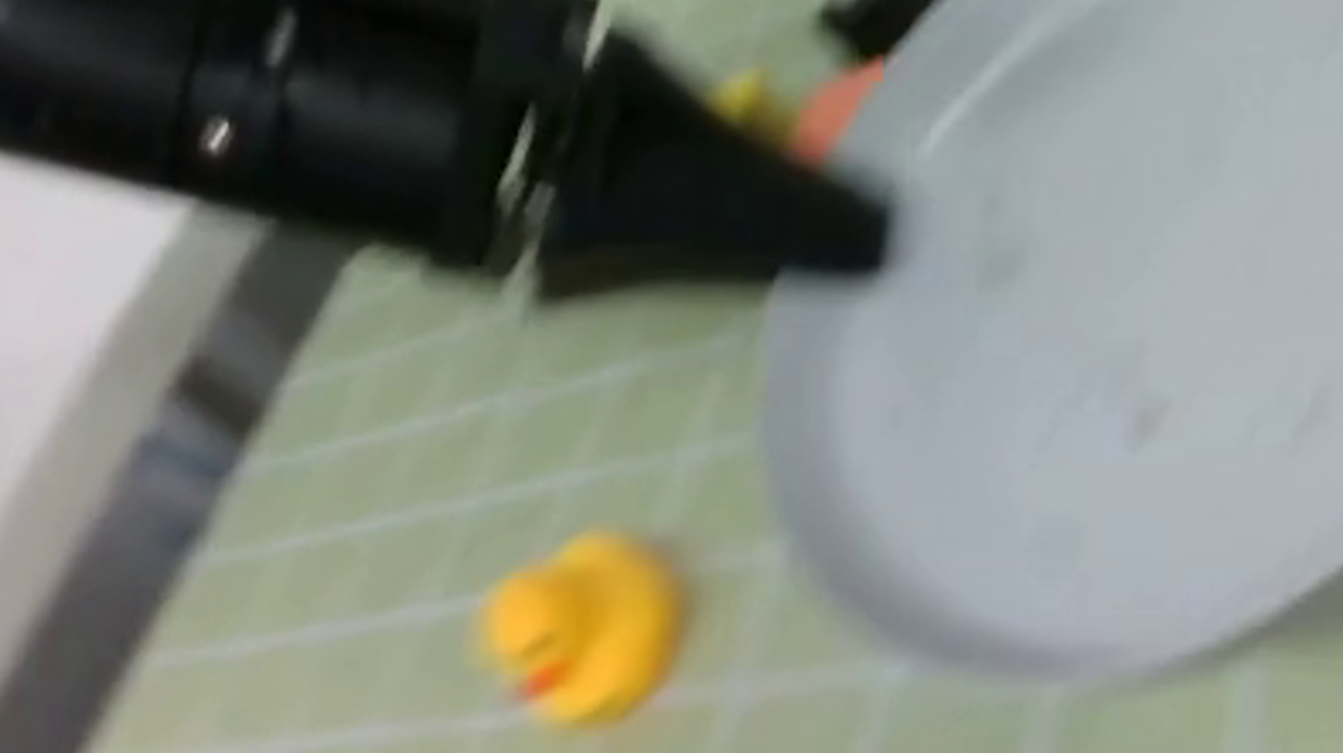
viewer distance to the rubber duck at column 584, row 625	20 inches.
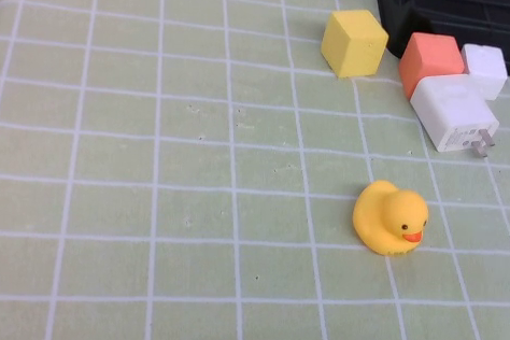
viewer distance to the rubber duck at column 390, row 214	16 inches.
